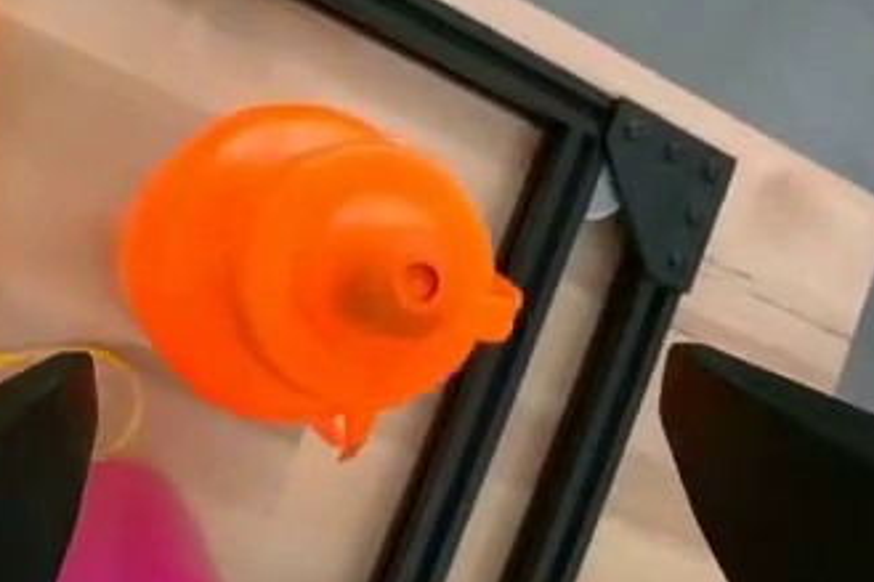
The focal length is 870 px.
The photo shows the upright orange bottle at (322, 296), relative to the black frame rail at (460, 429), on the left.
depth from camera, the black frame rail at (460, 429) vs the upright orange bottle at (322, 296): farther
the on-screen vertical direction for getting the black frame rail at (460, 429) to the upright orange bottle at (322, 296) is up
